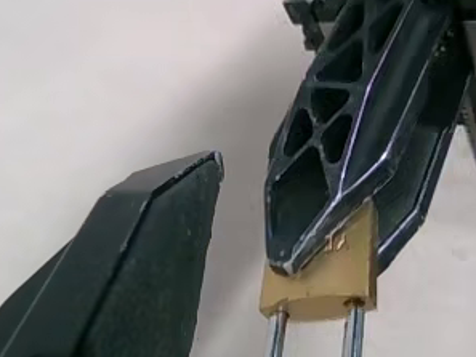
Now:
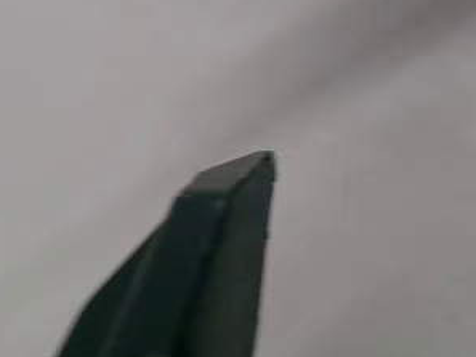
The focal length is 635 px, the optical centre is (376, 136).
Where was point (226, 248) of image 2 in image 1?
on the gripper
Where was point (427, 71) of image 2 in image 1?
hidden
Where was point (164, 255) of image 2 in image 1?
on the gripper
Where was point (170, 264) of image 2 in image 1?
on the gripper
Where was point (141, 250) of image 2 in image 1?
on the gripper
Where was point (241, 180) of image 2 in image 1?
on the gripper
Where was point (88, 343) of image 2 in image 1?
on the gripper
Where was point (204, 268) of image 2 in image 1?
on the gripper
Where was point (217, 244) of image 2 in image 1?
on the gripper
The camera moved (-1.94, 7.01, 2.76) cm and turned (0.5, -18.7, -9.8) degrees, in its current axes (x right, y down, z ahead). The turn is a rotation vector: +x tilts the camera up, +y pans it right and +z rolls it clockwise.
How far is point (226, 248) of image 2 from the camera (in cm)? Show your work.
Match in image 1: it moves with the camera, so can't triangulate
Depth ≈ 7.4 cm
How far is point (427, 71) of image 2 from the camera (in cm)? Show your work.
Match in image 1: hidden, so can't triangulate
Depth ≈ 27.0 cm
